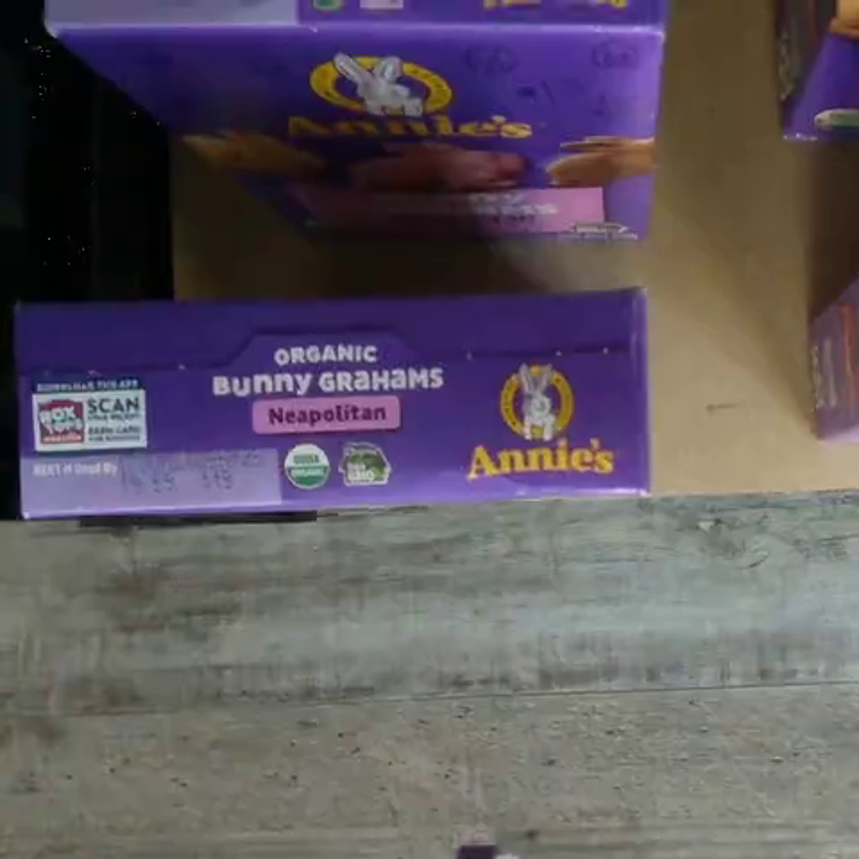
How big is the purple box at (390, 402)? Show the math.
True size ≈ 13.4 cm
Opposite edges: (22, 412), (644, 396)
Size in the image = √((644 − 22)² + (412 − 396)²) = 622 px
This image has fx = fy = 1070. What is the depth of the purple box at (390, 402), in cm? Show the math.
Distance = focal length × true size ÷ size in the image = 1070 × 13.4 ÷ 622 = 23.1 cm
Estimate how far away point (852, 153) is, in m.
0.429
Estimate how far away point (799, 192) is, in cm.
42.9
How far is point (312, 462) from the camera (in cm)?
23.2
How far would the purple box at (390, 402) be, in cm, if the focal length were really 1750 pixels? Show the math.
Distance = focal length × true size ÷ size in the image = 1750 × 13.4 ÷ 622 = 37.7 cm
